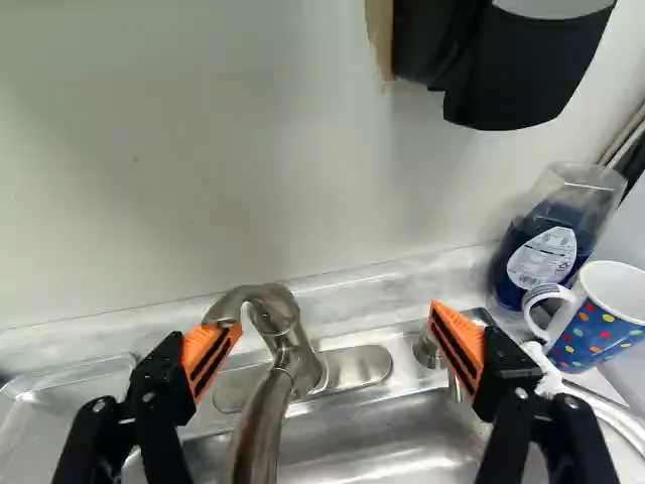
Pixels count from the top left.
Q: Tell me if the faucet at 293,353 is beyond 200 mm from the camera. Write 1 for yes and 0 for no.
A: 1
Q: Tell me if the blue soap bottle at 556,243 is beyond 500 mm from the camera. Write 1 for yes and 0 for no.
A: 0
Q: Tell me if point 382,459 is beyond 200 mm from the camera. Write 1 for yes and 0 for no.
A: 1
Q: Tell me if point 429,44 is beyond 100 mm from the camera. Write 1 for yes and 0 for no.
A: 1
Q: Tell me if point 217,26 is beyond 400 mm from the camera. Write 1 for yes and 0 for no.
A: 0
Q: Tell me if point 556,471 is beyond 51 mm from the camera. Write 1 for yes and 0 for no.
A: 1
